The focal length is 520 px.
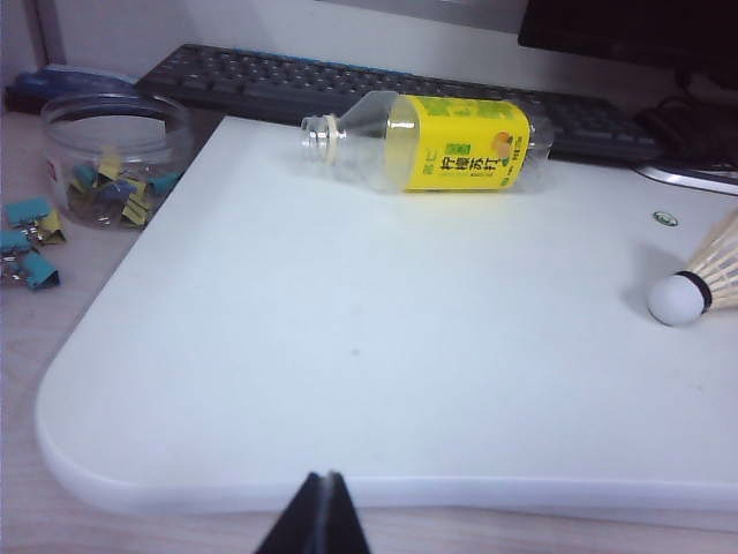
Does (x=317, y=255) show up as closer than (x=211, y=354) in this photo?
No

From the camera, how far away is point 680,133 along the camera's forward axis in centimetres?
48.5

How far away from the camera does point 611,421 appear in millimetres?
229

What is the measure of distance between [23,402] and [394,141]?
0.247 metres

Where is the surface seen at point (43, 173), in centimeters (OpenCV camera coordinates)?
(-25.7, -8.0, 40.3)

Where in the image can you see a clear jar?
(110,156)

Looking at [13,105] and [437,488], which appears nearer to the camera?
[437,488]

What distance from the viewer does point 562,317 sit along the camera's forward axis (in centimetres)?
28.2

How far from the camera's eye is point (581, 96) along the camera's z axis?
21.22 inches

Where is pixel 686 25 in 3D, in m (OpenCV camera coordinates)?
(0.253, -0.207, 0.431)

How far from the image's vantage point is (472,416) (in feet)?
0.720

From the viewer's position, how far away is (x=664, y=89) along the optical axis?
552mm

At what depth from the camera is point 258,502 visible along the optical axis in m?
0.185

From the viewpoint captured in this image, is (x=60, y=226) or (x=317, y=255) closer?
(x=317, y=255)

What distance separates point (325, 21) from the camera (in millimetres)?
519

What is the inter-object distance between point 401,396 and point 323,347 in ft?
0.140

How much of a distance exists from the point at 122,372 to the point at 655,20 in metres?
0.466

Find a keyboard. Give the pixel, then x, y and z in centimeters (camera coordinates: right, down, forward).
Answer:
[300, 89], at (-6.7, -16.0, 44.6)

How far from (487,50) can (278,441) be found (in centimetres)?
47.0
